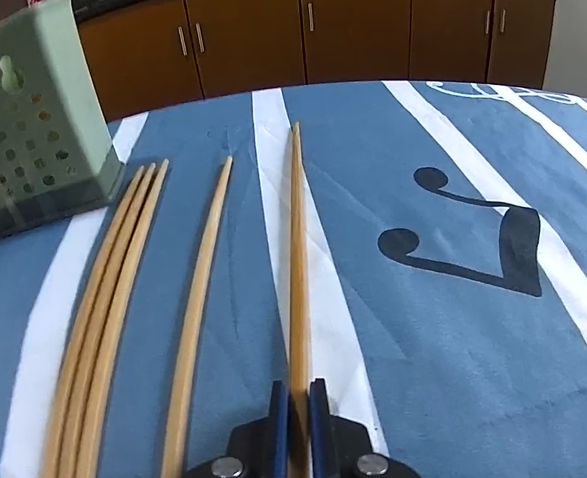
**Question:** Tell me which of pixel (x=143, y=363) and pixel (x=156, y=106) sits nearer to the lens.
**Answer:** pixel (x=143, y=363)

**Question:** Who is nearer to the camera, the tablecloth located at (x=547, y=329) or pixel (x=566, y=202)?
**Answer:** tablecloth located at (x=547, y=329)

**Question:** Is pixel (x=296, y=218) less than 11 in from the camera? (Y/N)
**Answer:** Y.

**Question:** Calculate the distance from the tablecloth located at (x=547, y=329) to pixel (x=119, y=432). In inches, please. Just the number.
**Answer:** 7.1

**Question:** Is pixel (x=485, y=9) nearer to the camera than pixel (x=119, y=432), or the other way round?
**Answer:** pixel (x=119, y=432)

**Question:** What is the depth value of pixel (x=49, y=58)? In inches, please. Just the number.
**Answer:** 6.3

